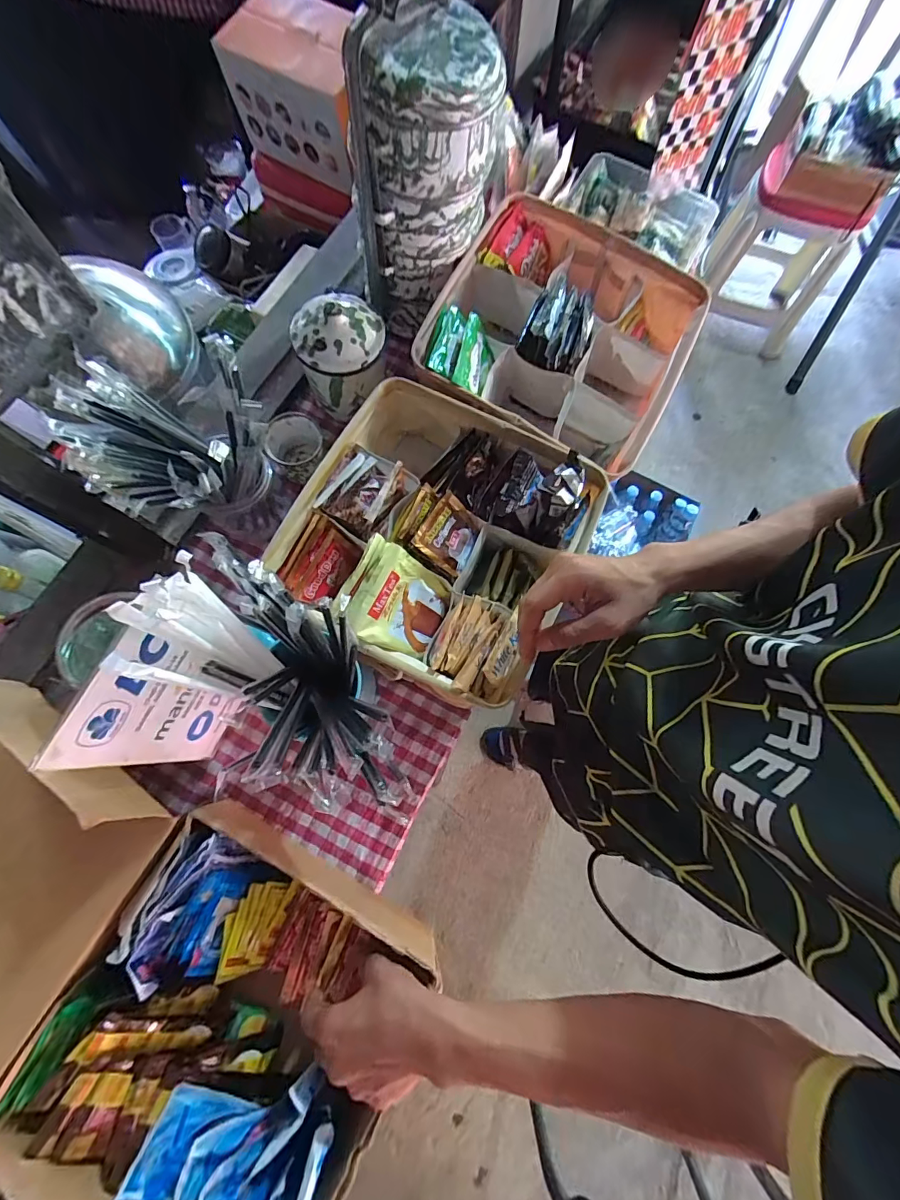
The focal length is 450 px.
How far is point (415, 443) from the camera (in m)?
0.446
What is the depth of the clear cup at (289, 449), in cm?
55.8
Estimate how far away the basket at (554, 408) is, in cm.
57.6
